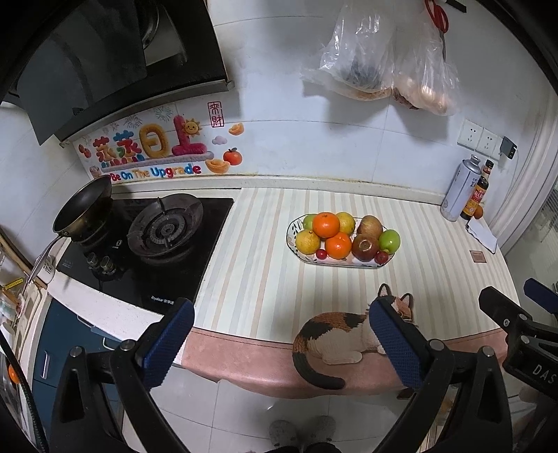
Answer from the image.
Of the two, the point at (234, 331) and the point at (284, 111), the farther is the point at (284, 111).
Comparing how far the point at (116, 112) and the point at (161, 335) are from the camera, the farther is the point at (116, 112).
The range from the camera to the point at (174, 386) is 886 mm.
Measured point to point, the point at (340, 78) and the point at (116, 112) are 603 mm apart.
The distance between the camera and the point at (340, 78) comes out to 316 mm.
